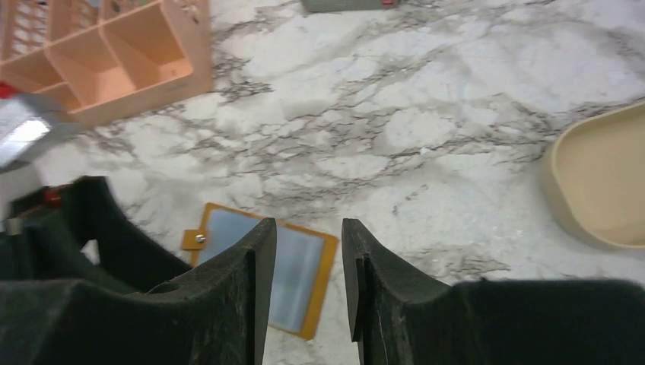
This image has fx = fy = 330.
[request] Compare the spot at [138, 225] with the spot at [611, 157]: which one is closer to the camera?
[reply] The spot at [611, 157].
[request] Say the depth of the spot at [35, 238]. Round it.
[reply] 6 inches.
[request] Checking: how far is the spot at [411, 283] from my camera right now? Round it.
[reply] 3 inches.
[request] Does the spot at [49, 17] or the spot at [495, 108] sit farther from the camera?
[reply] The spot at [49, 17].
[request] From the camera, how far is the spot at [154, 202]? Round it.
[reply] 16 inches.
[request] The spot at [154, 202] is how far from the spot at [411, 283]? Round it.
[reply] 16 inches.
